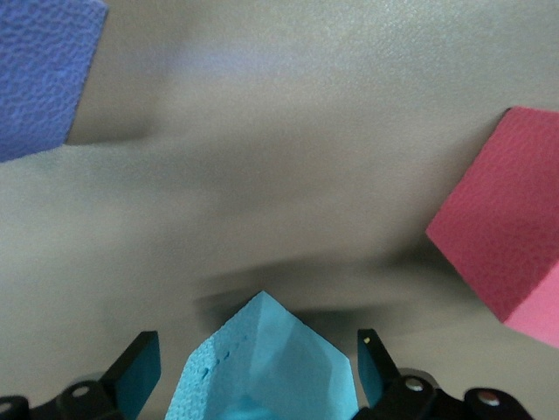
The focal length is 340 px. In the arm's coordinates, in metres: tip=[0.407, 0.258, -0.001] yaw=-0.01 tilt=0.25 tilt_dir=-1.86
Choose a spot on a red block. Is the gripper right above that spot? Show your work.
Red block: pixel (507, 237)
Spot straight below the gripper: (260, 330)
Error right in the picture: about 0.082 m
Error up in the picture: about 0.070 m
Picture right, in the arm's axes = (cos(yaw), sin(yaw)) = (cos(-0.01), sin(-0.01)) = (1.000, -0.010)
Picture up, in the arm's axes = (-sin(yaw), cos(yaw)) = (0.010, 1.000)
Move = error right * picture right + error up * picture up = 0.082 * (1.000, -0.010) + 0.070 * (0.010, 1.000) = (0.083, 0.069) m
Goal = tip + move = (0.407, 0.258) + (0.083, 0.069) = (0.490, 0.327) m
Distance to move = sqrt(0.083^2 + 0.069^2) = 0.108 m
Lined up (within 0.02 m)? 0.108 >= 0.02, so no
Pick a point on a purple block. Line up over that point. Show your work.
Purple block: pixel (35, 71)
Spot straight below the gripper: (260, 330)
Error right in the picture: about -0.064 m
Error up in the picture: about 0.118 m
Picture right, in the arm's axes = (cos(yaw), sin(yaw)) = (cos(-0.01), sin(-0.01)) = (1.000, -0.010)
Picture up, in the arm's axes = (-sin(yaw), cos(yaw)) = (0.010, 1.000)
Move = error right * picture right + error up * picture up = -0.064 * (1.000, -0.010) + 0.118 * (0.010, 1.000) = (-0.063, 0.119) m
Goal = tip + move = (0.407, 0.258) + (-0.063, 0.119) = (0.344, 0.377) m
Distance to move = sqrt((-0.063)^2 + 0.119^2) = 0.135 m
Lined up to begin with (within 0.02 m)? 0.135 >= 0.02, so no
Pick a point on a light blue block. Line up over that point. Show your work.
Light blue block: pixel (263, 368)
Spot straight below the gripper: (260, 330)
Error right in the picture: about 0.008 m
Error up in the picture: about 0.023 m, ignoring height (the point only appears below the landing spot because of the viewpoint)
Picture right, in the arm's axes = (cos(yaw), sin(yaw)) = (cos(-0.01), sin(-0.01)) = (1.000, -0.010)
Picture up, in the arm's axes = (-sin(yaw), cos(yaw)) = (0.010, 1.000)
Move = error right * picture right + error up * picture up = 0.008 * (1.000, -0.010) + 0.023 * (0.010, 1.000) = (0.008, 0.023) m
Goal = tip + move = (0.407, 0.258) + (0.008, 0.023) = (0.415, 0.281) m
Distance to move = sqrt(0.008^2 + 0.023^2) = 0.024 m
Lined up to begin with (within 0.02 m)? 0.024 >= 0.02, so no
